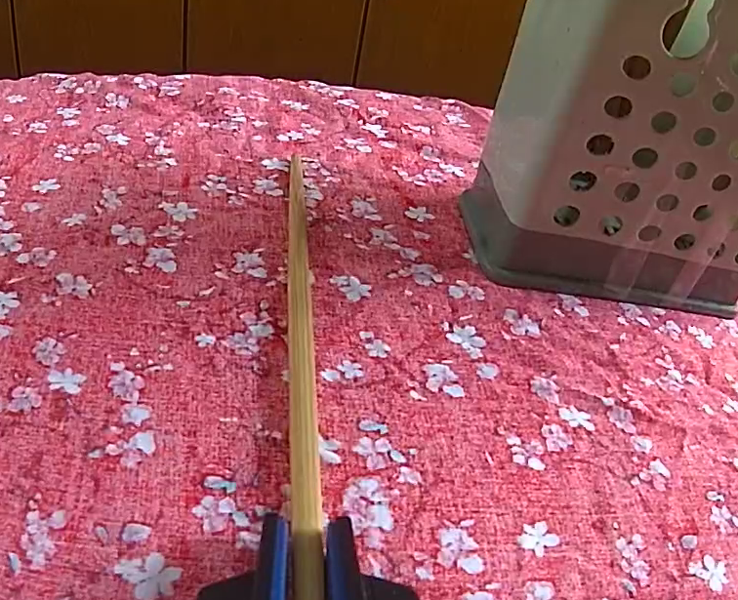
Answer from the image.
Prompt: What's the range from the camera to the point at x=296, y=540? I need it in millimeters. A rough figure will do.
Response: 117 millimetres

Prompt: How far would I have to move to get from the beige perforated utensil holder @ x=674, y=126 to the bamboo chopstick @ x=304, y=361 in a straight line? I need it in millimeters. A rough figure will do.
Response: 138 millimetres

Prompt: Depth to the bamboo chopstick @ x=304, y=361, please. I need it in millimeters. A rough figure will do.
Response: 158 millimetres

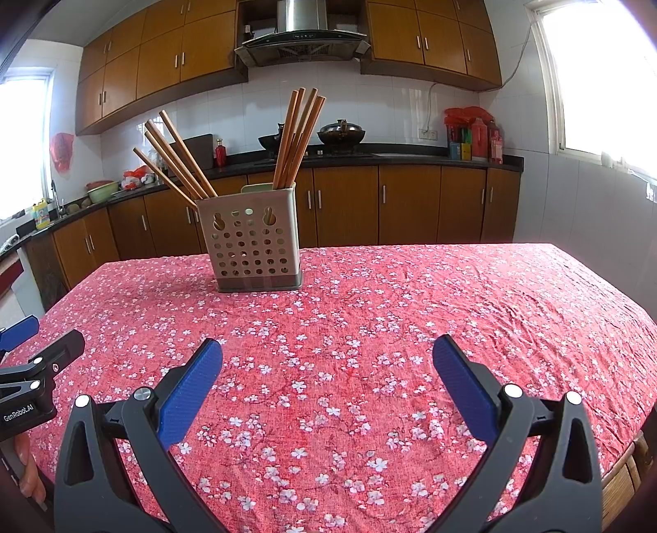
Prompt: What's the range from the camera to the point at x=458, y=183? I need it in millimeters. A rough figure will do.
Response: 1441 millimetres

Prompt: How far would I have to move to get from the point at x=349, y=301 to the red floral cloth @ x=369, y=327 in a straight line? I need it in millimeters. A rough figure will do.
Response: 62 millimetres

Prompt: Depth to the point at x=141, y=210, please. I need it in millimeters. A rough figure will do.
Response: 1345 millimetres

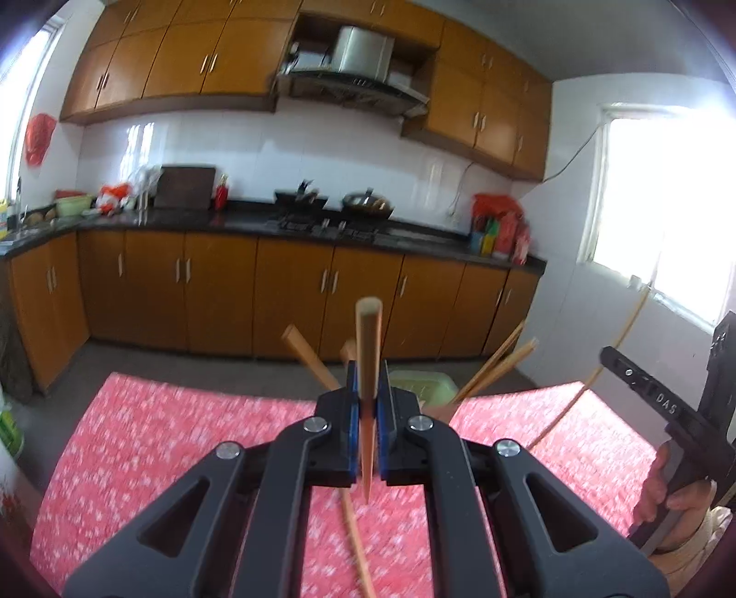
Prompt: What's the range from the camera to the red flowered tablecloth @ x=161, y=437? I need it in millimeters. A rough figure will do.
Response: 301 millimetres

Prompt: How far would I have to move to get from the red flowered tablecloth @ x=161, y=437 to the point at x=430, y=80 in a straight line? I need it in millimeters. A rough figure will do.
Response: 2037 millimetres

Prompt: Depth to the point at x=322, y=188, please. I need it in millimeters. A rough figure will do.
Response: 1780 millimetres

